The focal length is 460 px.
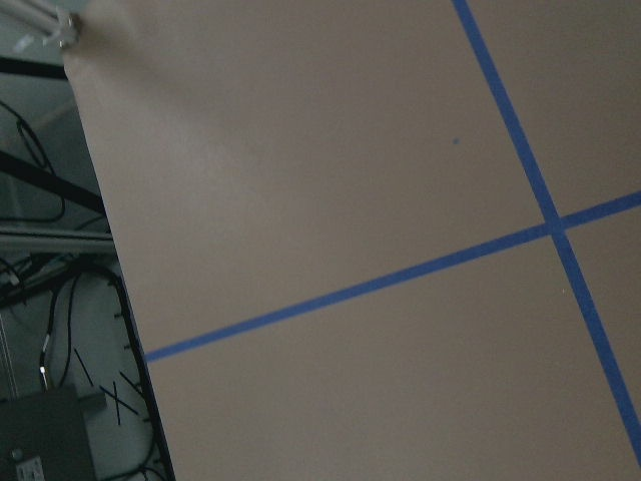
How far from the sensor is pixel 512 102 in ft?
1.181

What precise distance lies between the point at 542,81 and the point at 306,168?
198 millimetres

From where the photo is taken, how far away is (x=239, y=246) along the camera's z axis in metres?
0.425

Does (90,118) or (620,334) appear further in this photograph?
(90,118)

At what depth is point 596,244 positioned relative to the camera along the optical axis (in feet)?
1.121

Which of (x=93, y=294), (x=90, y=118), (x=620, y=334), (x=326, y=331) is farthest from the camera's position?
(x=93, y=294)

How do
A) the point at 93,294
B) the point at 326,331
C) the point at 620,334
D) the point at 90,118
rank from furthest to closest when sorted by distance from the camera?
1. the point at 93,294
2. the point at 90,118
3. the point at 326,331
4. the point at 620,334

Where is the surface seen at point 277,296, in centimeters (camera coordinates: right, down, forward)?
(-3.8, 4.8, 41.3)

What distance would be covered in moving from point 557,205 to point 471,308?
100 millimetres

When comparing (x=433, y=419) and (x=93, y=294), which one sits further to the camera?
(x=93, y=294)

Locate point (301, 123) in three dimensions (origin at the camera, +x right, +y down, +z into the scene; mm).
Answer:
(-16, -105, 410)

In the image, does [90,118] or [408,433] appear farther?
[90,118]

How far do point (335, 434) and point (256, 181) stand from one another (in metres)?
0.230

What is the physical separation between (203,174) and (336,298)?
170 millimetres

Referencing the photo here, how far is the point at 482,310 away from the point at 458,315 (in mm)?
19

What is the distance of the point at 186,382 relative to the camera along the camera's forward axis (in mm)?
437

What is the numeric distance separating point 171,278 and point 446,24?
1.081ft

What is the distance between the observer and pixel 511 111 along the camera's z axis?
360 mm

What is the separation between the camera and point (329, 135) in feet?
1.320

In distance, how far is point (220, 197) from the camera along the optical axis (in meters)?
0.431

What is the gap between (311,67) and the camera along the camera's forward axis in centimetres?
40.9

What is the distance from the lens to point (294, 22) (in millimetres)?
415

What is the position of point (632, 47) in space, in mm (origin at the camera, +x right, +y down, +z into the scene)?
(228, -142, 337)
